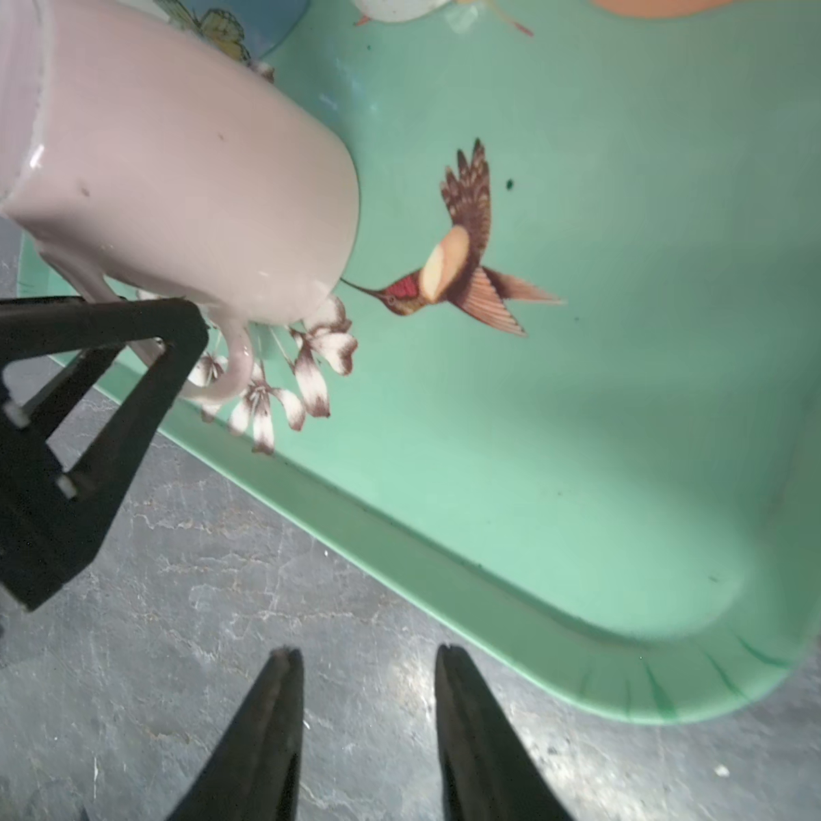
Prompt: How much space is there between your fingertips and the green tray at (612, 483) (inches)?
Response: 3.3

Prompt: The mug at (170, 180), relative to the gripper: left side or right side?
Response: left

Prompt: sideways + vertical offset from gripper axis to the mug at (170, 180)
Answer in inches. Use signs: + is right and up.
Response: -2.3, 3.3

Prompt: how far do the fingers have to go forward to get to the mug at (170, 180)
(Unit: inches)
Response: 3.3

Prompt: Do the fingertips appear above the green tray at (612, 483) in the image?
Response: no

